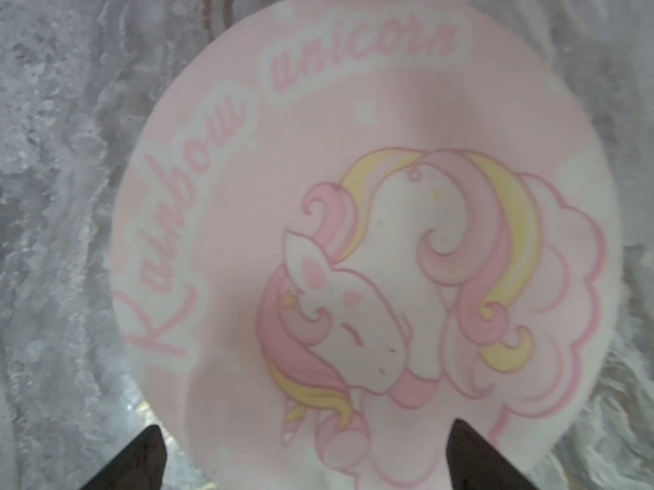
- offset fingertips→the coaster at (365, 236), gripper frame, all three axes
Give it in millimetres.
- 21 millimetres to the right, 44 millimetres up, 39 millimetres forward
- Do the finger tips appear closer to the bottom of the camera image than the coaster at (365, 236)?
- yes
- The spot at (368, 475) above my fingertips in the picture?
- no
